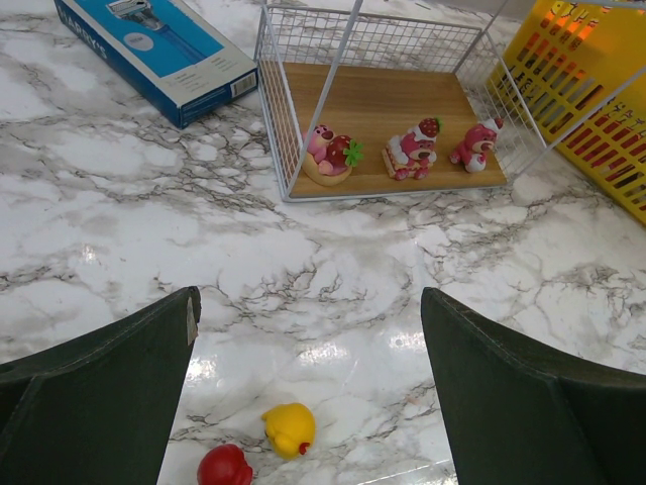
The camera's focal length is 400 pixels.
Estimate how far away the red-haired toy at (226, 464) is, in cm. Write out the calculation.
True span ≈ 3.1 cm
Edge pixels: (200, 464), (247, 464)
Span in pixels = 247 - 200 = 47 px
Distance from the camera = focal length * true span / span in pixels = 400 * 3.1 / 47 = 26.4 cm
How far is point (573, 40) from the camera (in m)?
0.477
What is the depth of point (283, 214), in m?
0.408
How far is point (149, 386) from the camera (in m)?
0.109
